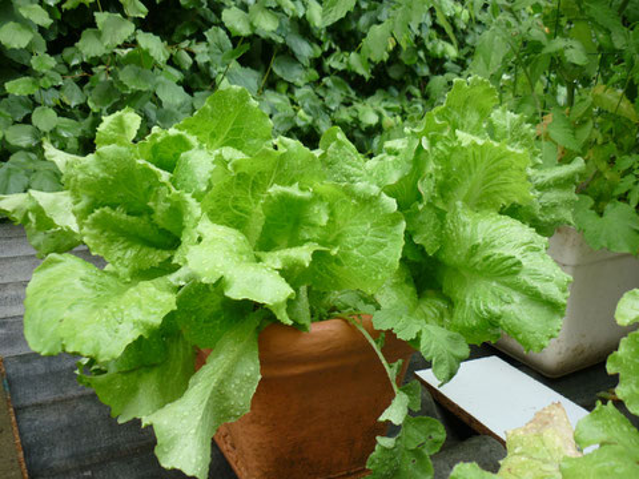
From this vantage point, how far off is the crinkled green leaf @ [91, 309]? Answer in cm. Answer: 84.3 centimeters
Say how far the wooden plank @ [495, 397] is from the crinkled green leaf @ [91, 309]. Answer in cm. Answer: 53.6 centimeters
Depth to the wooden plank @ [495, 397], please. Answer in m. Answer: 1.118 meters
